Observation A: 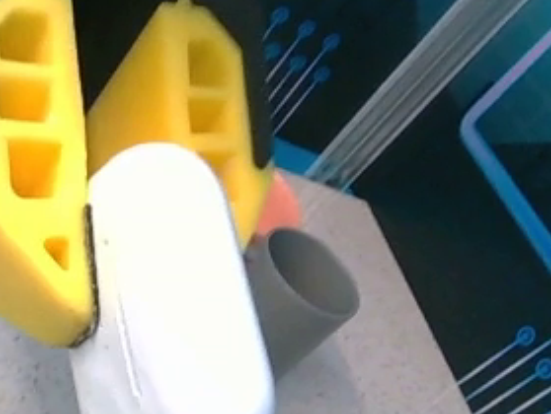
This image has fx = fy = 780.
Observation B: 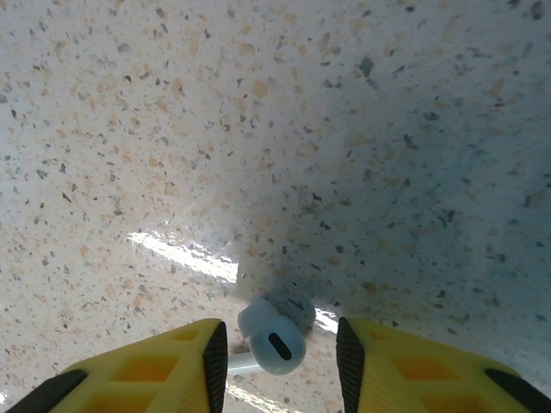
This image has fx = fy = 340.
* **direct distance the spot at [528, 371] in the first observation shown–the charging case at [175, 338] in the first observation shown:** 26.9 inches
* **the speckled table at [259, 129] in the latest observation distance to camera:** 3.6 inches
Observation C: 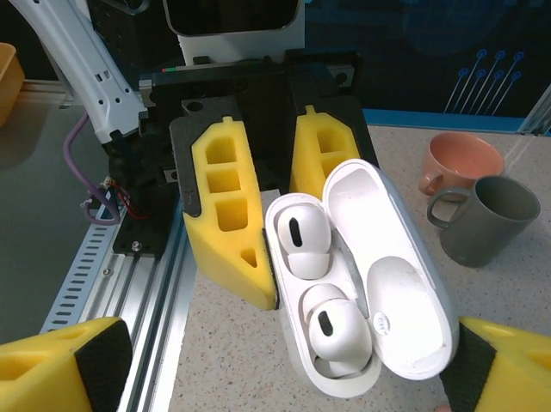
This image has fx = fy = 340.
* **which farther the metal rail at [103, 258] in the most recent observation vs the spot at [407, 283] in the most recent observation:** the metal rail at [103, 258] in the most recent observation
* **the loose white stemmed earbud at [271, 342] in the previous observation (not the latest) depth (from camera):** 3.6 inches
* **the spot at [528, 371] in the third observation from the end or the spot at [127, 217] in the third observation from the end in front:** the spot at [127, 217] in the third observation from the end
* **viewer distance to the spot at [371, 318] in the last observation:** 3.5 inches
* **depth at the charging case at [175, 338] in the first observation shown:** 4.8 inches
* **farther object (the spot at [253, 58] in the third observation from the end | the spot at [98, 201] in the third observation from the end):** the spot at [253, 58] in the third observation from the end
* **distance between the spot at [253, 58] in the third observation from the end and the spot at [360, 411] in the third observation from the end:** 21.1 inches
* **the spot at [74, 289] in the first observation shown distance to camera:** 5.1 inches
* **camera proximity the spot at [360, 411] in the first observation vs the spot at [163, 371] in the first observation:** the spot at [163, 371] in the first observation
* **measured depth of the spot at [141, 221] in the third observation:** 19.7 inches
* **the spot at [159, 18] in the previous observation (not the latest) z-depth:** 3.5 inches
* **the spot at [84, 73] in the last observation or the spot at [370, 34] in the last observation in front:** the spot at [84, 73] in the last observation
